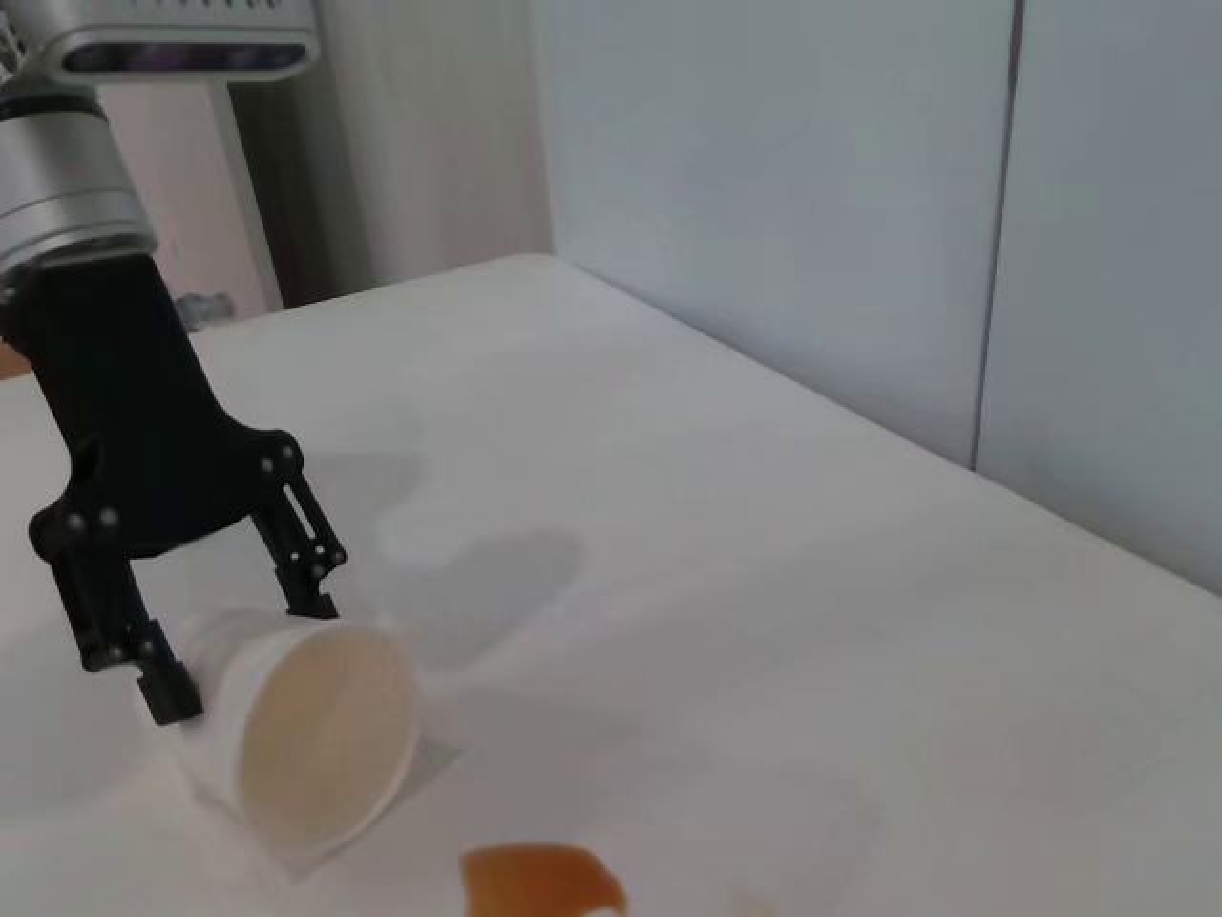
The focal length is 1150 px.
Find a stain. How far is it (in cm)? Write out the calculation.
Pixel: (537, 883)
Opposite edges: (464, 880), (615, 880)
Size in pixels = 615 - 464 = 151 px
Real size ≈ 4.8 cm
Distance from the camera = focal length * real size / size in pixels = 1150 * 4.8 / 151 = 36.6 cm
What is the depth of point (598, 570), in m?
0.526
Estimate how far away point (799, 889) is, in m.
0.367
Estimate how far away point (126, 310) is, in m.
0.339
